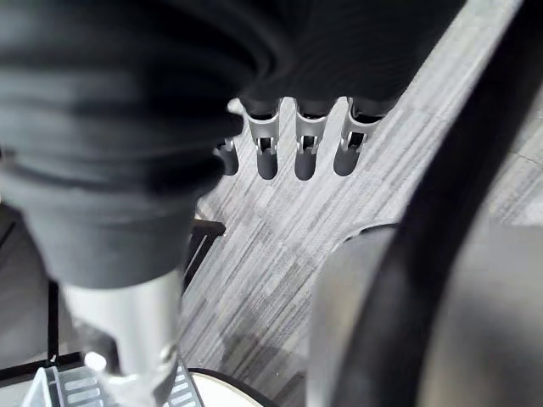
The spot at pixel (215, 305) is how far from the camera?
93.0 centimeters
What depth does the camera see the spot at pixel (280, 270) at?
78.8 centimeters
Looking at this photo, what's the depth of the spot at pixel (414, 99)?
62.7 centimeters
